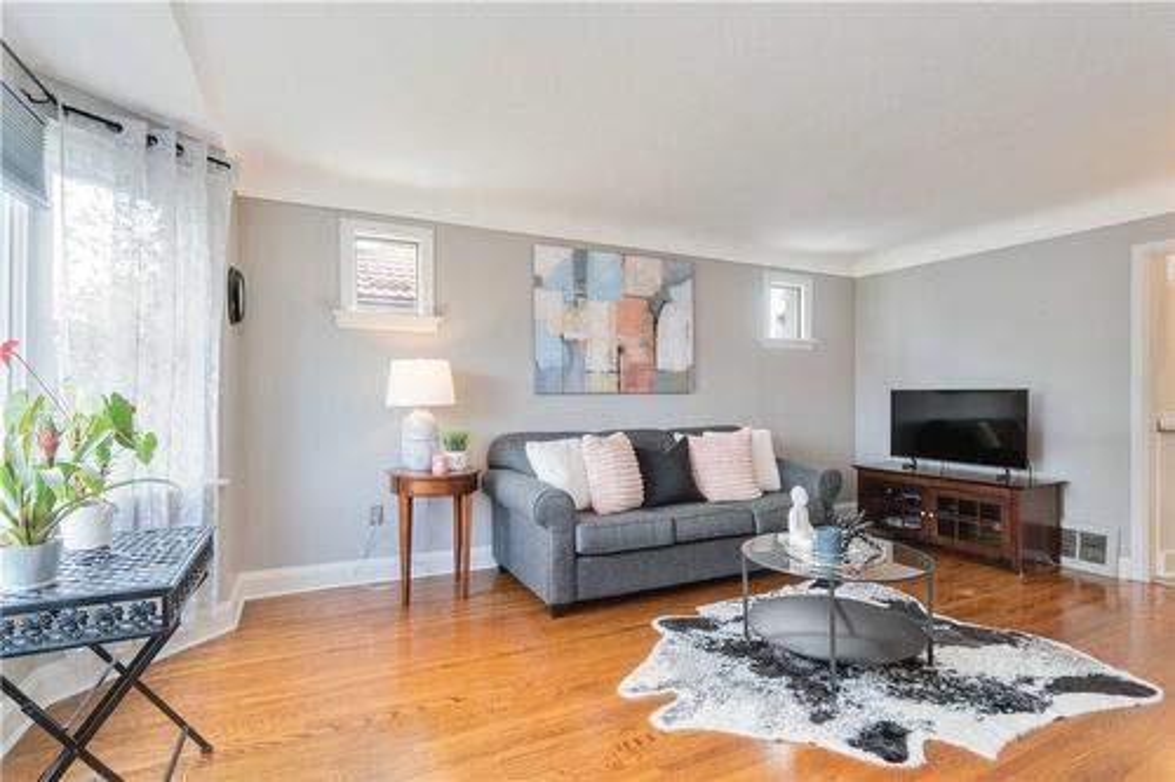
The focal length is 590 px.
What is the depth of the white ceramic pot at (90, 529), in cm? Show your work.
Endpoints: (59, 526), (113, 526)
Physical size ≈ 14.8 cm
Size in pixels = 113 - 59 = 54 px
Distance = focal length · physical size / size in pixels = 590 · 14.8 / 54 = 161.7 cm
